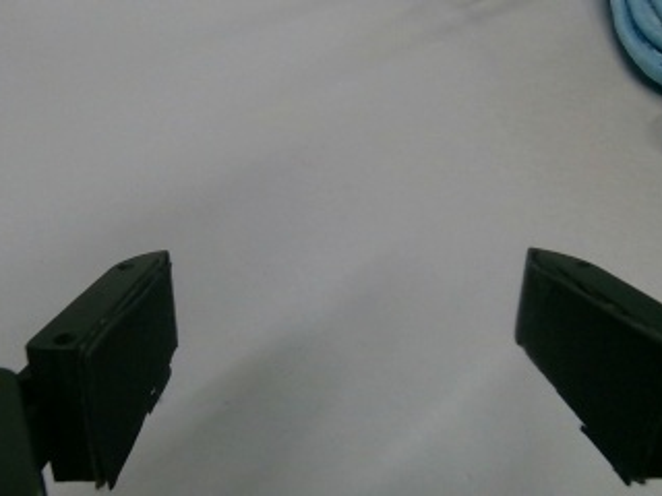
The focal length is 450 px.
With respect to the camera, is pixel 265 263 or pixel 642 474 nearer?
pixel 642 474

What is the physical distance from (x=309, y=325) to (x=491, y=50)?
0.658 ft

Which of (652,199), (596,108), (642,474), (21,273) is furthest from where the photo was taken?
(596,108)

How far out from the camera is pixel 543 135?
221mm

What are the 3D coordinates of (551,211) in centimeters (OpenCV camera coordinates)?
(9.2, -1.5, 19.3)

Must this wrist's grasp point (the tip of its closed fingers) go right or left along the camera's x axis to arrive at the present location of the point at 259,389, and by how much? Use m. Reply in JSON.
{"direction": "left", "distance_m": 0.024}

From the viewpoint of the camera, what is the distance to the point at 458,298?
164mm

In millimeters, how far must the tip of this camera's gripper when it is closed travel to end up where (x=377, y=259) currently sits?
58

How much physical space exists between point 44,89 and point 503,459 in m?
0.242

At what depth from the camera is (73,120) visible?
19.4 cm

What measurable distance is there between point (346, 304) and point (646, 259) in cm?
12.3

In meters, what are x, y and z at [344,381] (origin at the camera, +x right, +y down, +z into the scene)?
(0.004, 0.042, 0.142)

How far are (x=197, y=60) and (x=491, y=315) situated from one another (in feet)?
0.609

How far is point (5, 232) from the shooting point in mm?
158

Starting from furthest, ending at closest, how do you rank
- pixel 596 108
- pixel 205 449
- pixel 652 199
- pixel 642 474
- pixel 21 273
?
pixel 596 108 > pixel 652 199 > pixel 21 273 > pixel 205 449 > pixel 642 474

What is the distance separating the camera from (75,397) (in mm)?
62

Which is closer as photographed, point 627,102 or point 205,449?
point 205,449

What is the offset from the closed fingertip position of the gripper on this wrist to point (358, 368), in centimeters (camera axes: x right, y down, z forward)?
(0.7, 3.1, 3.1)

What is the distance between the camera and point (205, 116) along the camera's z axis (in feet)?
0.669

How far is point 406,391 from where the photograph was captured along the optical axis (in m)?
0.142

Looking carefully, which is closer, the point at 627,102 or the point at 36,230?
the point at 36,230

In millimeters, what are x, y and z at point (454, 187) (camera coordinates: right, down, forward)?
(52, -26, 196)

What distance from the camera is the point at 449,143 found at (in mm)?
211

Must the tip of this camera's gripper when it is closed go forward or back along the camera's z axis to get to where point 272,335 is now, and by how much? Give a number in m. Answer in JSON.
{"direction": "forward", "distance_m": 0.034}

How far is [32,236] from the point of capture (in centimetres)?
15.8

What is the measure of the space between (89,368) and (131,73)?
19.7 centimetres
